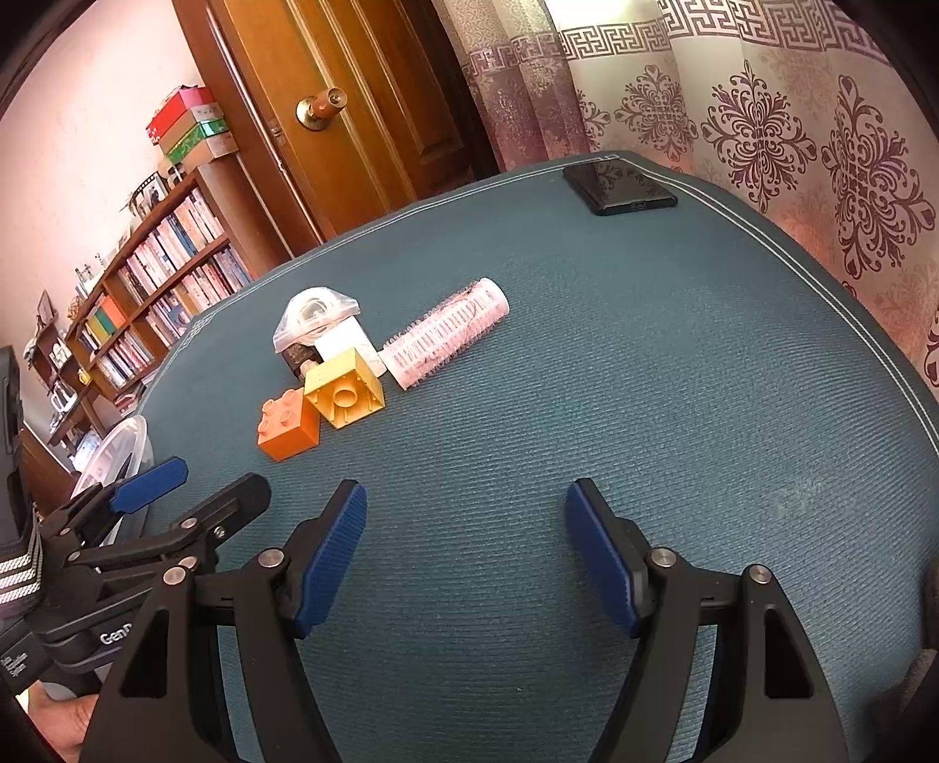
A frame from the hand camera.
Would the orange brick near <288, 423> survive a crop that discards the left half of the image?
no
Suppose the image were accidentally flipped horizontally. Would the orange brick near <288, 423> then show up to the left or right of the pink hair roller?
right
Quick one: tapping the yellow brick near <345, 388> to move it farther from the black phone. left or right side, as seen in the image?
right
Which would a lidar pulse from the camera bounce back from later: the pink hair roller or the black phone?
the black phone
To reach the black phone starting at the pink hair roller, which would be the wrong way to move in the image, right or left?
left
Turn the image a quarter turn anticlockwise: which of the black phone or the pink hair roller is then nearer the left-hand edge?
the black phone
